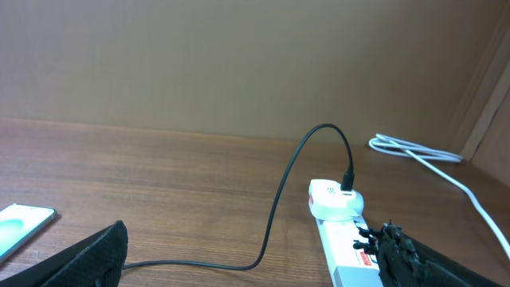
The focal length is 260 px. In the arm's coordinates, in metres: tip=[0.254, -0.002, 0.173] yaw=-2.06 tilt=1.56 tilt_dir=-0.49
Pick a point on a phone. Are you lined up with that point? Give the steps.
Phone: at (24, 218)
Where the gripper would land if lowered vertically: below the picture
Error right in the picture: about -0.272 m
Error up in the picture: about 0.176 m
Picture right, in the arm's axes = (cos(yaw), sin(yaw)) = (cos(-2.06), sin(-2.06)) = (-0.470, -0.883)
Picture up, in the arm's axes = (-sin(yaw), cos(yaw)) = (0.883, -0.470)
Move = error right * picture right + error up * picture up = -0.272 * (-0.470, -0.883) + 0.176 * (0.883, -0.470) = (0.283, 0.157) m
New position = tip + move = (0.254, -0.002) + (0.283, 0.157) = (0.537, 0.155) m
Length of the move = sqrt(0.283^2 + 0.157^2) = 0.324 m
Lined up (within 0.02 m)? 0.324 >= 0.02, so no
